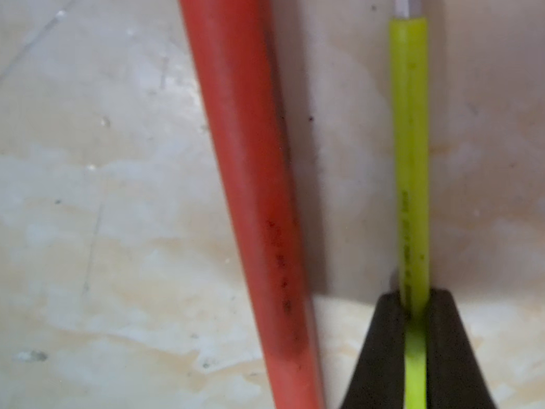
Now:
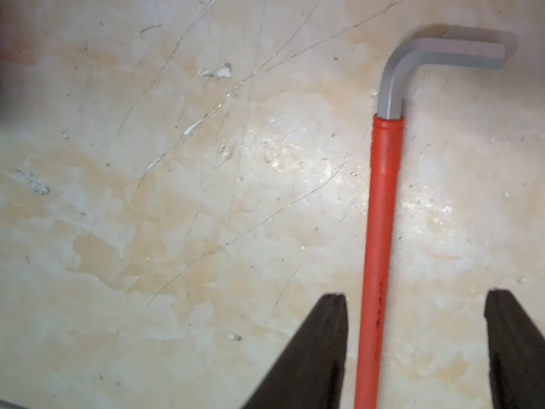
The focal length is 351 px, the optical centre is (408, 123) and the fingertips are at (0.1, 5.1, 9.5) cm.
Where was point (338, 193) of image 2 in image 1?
[128, 22]
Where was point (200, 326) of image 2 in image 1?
out of view
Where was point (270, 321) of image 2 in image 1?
[88, 320]
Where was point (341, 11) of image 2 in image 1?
out of view
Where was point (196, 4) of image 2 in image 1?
out of view
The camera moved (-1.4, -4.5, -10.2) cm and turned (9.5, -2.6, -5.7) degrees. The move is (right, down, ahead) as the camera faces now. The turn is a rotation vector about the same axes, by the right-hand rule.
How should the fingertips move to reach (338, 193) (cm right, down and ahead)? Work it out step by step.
In image 1: (128, 22)
Lens distortion: small
Without the rotation = (128, 22) rotated by (-9.5, 2.6, 5.7) degrees = (171, 61)
Disparity in x = 171 - 338 = -167 px
Pixels from centre = 171 - 408 = -237 px
Depth = (focal length × move right - pixels from centre × move ahead) / disparity = (351 × (-1.4) - (-237) × (-10.2)) / (-167) = (-491.4 - 2417.4) / (-167) = -2908.8 / (-167) = 17.4 cm
Right of the camera ≈ -3.5 cm
Down from the camera ≈ 3.3 cm
From the fingertips = (right, down, depth) - fingertips = (-3.5, 3.3, 17.4) - (0.1, 5.1, 9.5) = (-3.6, -1.8, 7.9) cm
Would the fingertips close on that exact spot? no
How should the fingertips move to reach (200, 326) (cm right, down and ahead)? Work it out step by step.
In image 1: out of view, so can't triangulate
Estimated depth ≈ 19.9 cm
Right of the camera ≈ -11.8 cm
Down from the camera ≈ 10.8 cm
From the fingertips = (right, down, depth) - fingertips = (-11.8, 10.8, 19.9) - (0.1, 5.1, 9.5) = (-11.9, 5.7, 10.4) cm
Would the fingertips close on that exact spot? no
